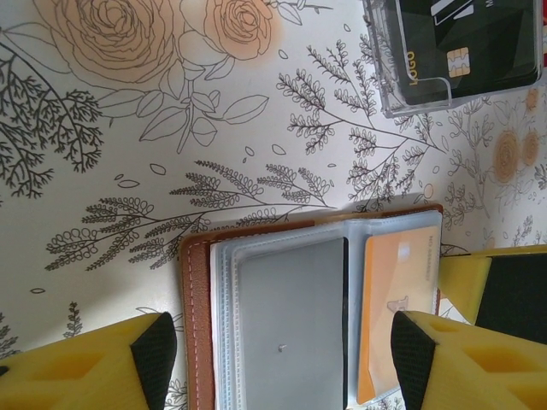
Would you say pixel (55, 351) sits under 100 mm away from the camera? Yes.
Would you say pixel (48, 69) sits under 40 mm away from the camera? No.
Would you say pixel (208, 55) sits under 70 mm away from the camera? No.
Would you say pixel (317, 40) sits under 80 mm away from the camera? No.
